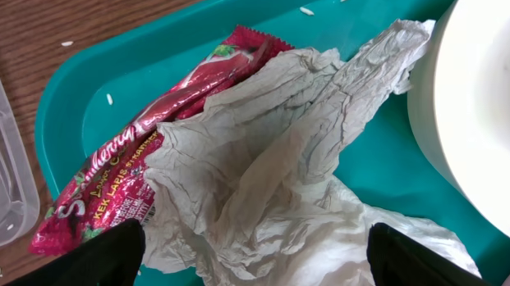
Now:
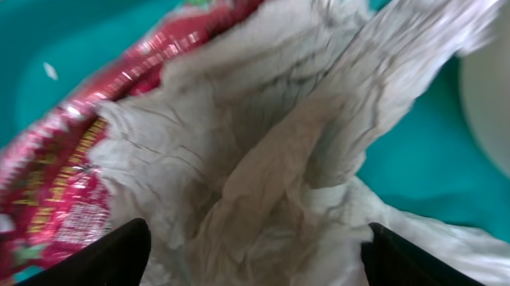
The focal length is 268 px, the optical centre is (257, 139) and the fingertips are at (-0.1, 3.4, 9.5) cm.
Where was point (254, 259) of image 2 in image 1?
[260, 237]
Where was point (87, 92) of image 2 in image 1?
[150, 115]
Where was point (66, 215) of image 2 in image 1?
[117, 207]
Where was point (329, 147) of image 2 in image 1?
[312, 154]
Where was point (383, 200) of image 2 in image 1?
[357, 195]
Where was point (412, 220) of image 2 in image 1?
[381, 212]
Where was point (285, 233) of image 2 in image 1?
[283, 218]
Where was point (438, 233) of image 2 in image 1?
[400, 221]
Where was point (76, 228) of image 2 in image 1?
[124, 217]
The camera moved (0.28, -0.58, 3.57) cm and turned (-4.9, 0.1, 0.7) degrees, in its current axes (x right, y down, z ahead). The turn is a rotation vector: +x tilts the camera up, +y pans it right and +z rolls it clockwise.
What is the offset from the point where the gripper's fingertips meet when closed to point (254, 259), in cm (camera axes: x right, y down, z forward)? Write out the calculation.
Match in image 1: (260, 237)
Lens distortion: small
Without the rotation = (260, 237) rotated by (4.9, -0.1, -0.7) degrees = (260, 212)
Disparity in y = 212 - 259 = -47 px
Pixels from centre = 212 - 139 = 73 px
Depth = (focal length * move down - pixels from centre * move ahead) / disparity = (268 * (-0.58) - 73 * 3.57) / (-47) = (-155.44 - 260.61) / (-47) = -416.05 / (-47) = 8.9 cm
Right of the camera = (x - centre x) * depth / focal length = (254 - 257) * 8.9 / 268 = -0.1 cm
Down from the camera = (y - centre y) * depth / focal length = (259 - 139) * 8.9 / 268 = 4.0 cm
From the fingertips = (right, down, depth) - fingertips = (-0.1, 4.0, 8.9) - (-0.1, 3.4, 9.5) = (0.0, 0.6, -0.6) cm
Is that point where the fingertips would close? yes
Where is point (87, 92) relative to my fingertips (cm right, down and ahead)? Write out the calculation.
Match in image 1: (150, 115)
Lens distortion: small
Without the rotation = (150, 115) rotated by (4.9, -0.1, -0.7) degrees = (148, 93)
Disparity in x = 148 - 87 = 61 px
Pixels from centre = 148 - 257 = -109 px
Depth = (focal length * move right - pixels from centre * move ahead) / disparity = (268 * 0.28 - (-109) * 3.57) / 61 = (75.04 - (-389.13)) / 61 = 464.17 / 61 = 7.6 cm
Right of the camera = (x - centre x) * depth / focal length = (87 - 257) * 7.6 / 268 = -4.8 cm
Down from the camera = (y - centre y) * depth / focal length = (92 - 139) * 7.6 / 268 = -1.3 cm
From the fingertips = (right, down, depth) - fingertips = (-4.8, -1.3, 7.6) - (-0.1, 3.4, 9.5) = (-4.7, -4.7, -1.9) cm
Is that point where the fingertips would close? no
